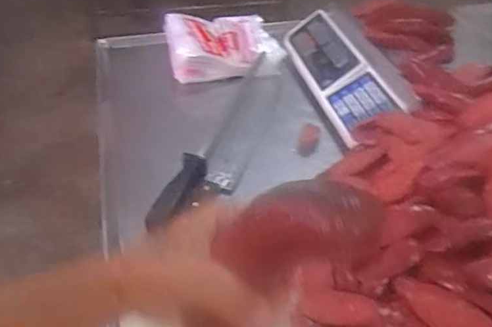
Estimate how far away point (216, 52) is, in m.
0.888
